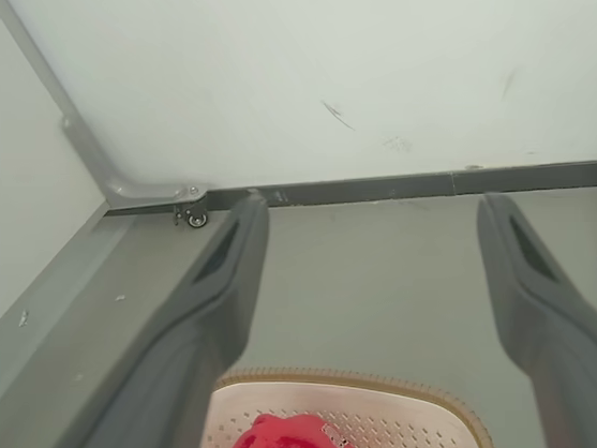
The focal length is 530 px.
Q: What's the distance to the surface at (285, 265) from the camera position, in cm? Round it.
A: Approximately 91 centimeters.
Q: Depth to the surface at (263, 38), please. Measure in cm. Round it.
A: About 82 centimeters.
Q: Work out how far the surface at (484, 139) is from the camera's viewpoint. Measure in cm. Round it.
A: Depth: 81 centimeters.
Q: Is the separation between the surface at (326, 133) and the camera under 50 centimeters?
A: no
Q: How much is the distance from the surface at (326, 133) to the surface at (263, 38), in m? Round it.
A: Looks like 0.18 meters.
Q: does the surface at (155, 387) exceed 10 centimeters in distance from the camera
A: no
